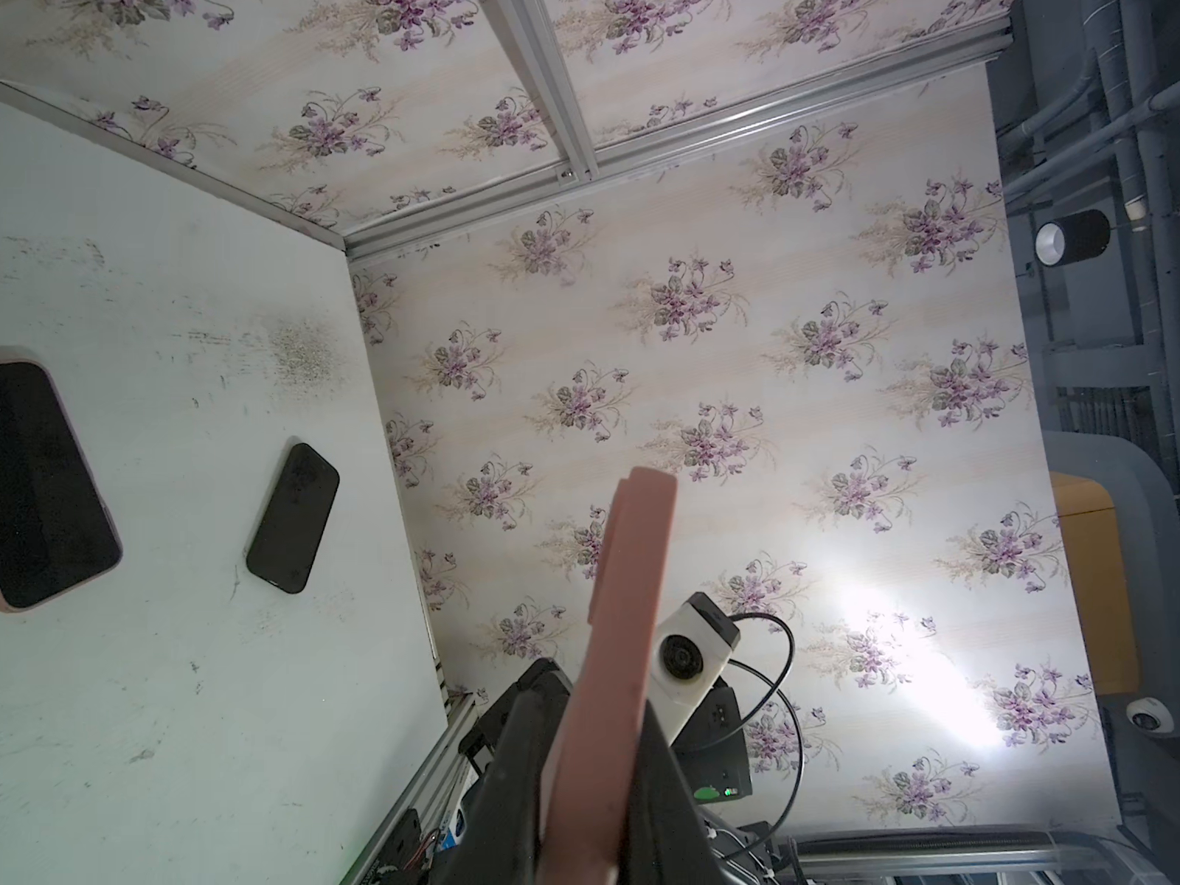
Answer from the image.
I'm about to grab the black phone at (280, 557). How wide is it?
Around 69 millimeters.

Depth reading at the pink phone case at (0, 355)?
Around 340 millimeters.

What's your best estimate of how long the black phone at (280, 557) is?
Around 148 millimeters.

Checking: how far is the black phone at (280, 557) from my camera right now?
Around 526 millimeters.

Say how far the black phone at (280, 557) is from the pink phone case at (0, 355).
Around 265 millimeters.

